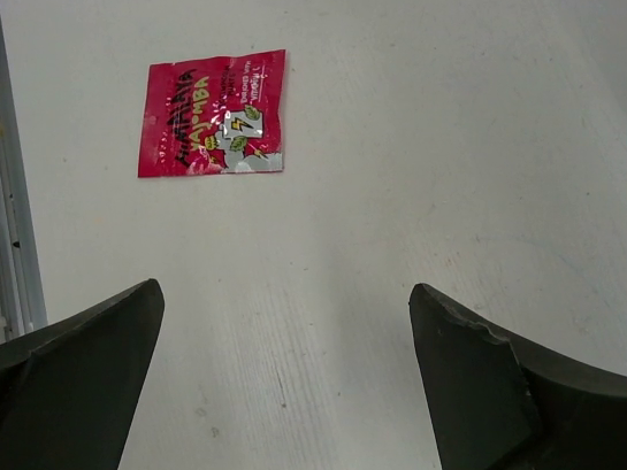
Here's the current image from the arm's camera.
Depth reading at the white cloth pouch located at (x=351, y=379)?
Not visible.
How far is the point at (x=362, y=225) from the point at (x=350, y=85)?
~9.7 cm.
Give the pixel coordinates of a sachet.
(x=213, y=114)
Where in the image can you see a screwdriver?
Not in frame.
